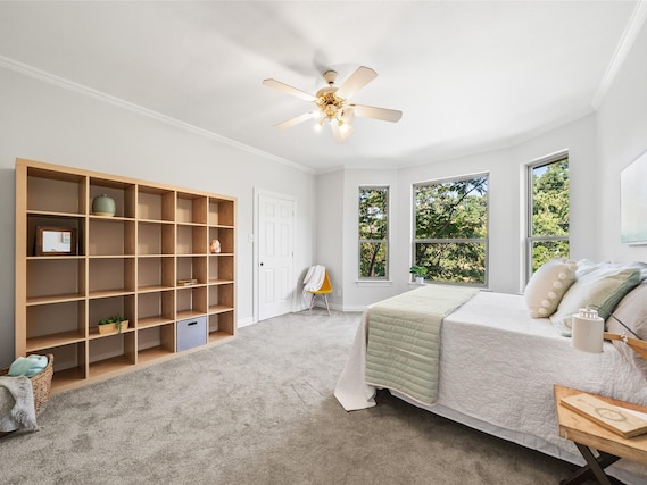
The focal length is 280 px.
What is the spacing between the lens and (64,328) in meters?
2.55

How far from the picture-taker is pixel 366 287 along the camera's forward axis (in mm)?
4997

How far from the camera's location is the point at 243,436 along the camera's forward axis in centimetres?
173

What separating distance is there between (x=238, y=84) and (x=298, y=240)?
289 centimetres

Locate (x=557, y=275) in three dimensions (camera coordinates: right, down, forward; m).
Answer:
(1.59, 0.22, 1.86)

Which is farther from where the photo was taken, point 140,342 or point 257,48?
point 140,342

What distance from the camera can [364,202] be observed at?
512 cm

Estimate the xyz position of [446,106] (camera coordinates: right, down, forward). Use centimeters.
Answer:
(127, -141, 285)

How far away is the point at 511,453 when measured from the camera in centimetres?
157

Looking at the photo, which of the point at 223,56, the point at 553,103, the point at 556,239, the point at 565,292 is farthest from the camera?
the point at 556,239

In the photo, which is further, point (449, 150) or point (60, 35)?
point (449, 150)

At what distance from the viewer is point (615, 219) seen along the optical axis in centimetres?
224

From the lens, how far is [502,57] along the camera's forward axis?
82.3 inches

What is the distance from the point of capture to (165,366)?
9.05 feet

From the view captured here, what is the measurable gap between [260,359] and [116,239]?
1.92 meters

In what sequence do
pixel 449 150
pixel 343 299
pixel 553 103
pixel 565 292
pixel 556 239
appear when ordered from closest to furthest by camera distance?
pixel 565 292 < pixel 553 103 < pixel 556 239 < pixel 449 150 < pixel 343 299

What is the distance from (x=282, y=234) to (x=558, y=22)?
154 inches

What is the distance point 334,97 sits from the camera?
2.30 m

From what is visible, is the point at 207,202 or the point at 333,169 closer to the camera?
the point at 207,202

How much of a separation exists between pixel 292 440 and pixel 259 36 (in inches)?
105

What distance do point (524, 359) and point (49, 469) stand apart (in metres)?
2.59

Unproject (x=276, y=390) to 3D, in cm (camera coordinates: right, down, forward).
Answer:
(-38, 121, 228)

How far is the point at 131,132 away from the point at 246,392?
286cm
